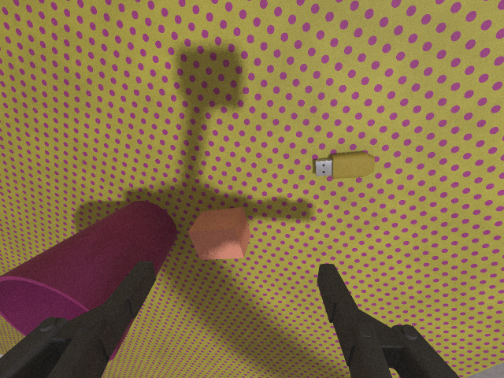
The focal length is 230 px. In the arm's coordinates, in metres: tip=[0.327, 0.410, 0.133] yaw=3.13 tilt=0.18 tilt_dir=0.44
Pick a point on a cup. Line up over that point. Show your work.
Cup: pixel (86, 267)
Spot straight below the gripper: (261, 189)
Offset right in the image: about -0.099 m
Offset up in the image: about -0.020 m
Image right, in the arm's axes = (cos(yaw), sin(yaw)) = (cos(3.13), sin(3.13)) = (-1.000, 0.012)
Image up, in the arm's axes = (-sin(yaw), cos(yaw)) = (-0.012, -1.000)
Move = offset right * image right + offset up * image up = -0.099 * (-1.000, 0.012) + (-0.020) * (-0.012, -1.000) = (0.099, 0.019) m
Target = tip + move = (0.327, 0.410) + (0.099, 0.019) = (0.426, 0.429) m
Distance to move = sqrt(0.099^2 + 0.019^2) = 0.101 m
Lined up before moving (within 0.02 m)? 0.101 >= 0.02, so no
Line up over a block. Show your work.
Block: pixel (220, 234)
Spot straight below the gripper: (261, 189)
Offset right in the image: about -0.029 m
Offset up in the image: about -0.028 m
Image right, in the arm's axes = (cos(yaw), sin(yaw)) = (cos(3.13), sin(3.13)) = (-1.000, 0.012)
Image up, in the arm's axes = (-sin(yaw), cos(yaw)) = (-0.012, -1.000)
Move = offset right * image right + offset up * image up = -0.029 * (-1.000, 0.012) + (-0.028) * (-0.012, -1.000) = (0.029, 0.028) m
Target = tip + move = (0.327, 0.410) + (0.029, 0.028) = (0.356, 0.438) m
Distance to move = sqrt(0.029^2 + 0.028^2) = 0.040 m
Lined up before moving (within 0.02 m)? 0.040 >= 0.02, so no
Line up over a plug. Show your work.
Plug: pixel (346, 165)
Spot straight below the gripper: (261, 189)
Offset right in the image: about 0.062 m
Offset up in the image: about 0.030 m
Image right, in the arm's axes = (cos(yaw), sin(yaw)) = (cos(3.13), sin(3.13)) = (-1.000, 0.012)
Image up, in the arm's axes = (-sin(yaw), cos(yaw)) = (-0.012, -1.000)
Move = offset right * image right + offset up * image up = 0.062 * (-1.000, 0.012) + 0.030 * (-0.012, -1.000) = (-0.062, -0.029) m
Target = tip + move = (0.327, 0.410) + (-0.062, -0.029) = (0.265, 0.381) m
Distance to move = sqrt((-0.062)^2 + (-0.029)^2) = 0.068 m
Lined up before moving (within 0.02 m)? 0.068 >= 0.02, so no
